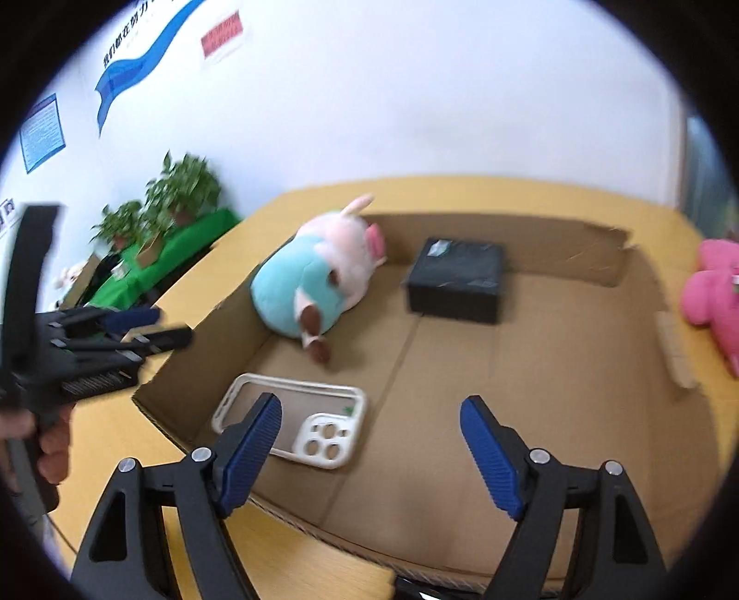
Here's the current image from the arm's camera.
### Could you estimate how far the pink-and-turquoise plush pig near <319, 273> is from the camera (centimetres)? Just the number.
26.9

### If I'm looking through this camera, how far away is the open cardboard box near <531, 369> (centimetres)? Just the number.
22.4

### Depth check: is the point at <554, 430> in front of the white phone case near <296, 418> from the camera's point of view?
yes

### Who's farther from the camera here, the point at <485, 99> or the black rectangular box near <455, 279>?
point at <485, 99>

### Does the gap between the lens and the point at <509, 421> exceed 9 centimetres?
yes

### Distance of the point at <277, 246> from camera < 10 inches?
no

